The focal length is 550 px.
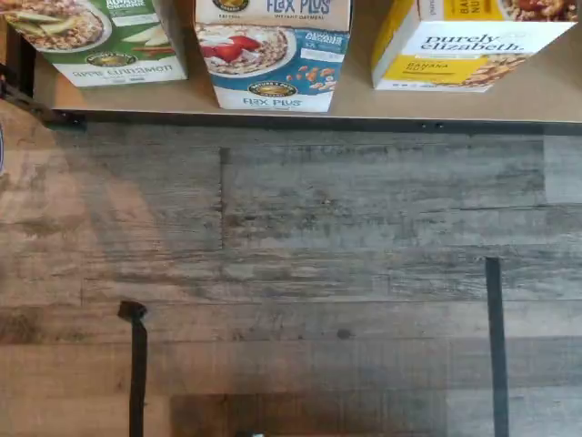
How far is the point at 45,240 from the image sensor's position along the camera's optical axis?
0.703 meters

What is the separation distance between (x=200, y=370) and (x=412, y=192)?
0.357m

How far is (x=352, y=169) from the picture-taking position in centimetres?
71.6

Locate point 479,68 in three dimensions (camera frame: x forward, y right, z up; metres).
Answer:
(0.556, 0.182, 0.160)

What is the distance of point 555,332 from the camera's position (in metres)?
0.715

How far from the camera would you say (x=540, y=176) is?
72.5 centimetres

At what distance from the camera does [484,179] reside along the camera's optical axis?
0.721 metres

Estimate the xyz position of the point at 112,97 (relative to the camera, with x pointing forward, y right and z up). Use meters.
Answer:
(0.629, -0.213, 0.149)

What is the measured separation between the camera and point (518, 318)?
714 millimetres

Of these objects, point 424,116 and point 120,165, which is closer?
point 424,116

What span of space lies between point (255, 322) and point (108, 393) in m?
0.205

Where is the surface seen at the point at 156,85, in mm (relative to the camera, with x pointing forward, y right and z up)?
(630, -162, 164)

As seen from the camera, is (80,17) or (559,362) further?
(559,362)

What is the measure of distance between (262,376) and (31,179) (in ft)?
1.271

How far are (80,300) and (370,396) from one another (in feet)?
1.279

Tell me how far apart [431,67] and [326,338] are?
353mm

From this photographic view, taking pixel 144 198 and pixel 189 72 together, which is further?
pixel 144 198

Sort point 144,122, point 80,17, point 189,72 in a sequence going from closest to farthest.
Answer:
point 80,17 < point 189,72 < point 144,122

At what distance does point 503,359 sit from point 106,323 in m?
0.510

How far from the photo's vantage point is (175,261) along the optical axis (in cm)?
70.5

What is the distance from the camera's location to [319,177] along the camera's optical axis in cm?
71.4

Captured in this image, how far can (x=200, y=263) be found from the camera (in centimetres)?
70.5

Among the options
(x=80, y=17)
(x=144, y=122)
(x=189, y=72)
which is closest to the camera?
(x=80, y=17)
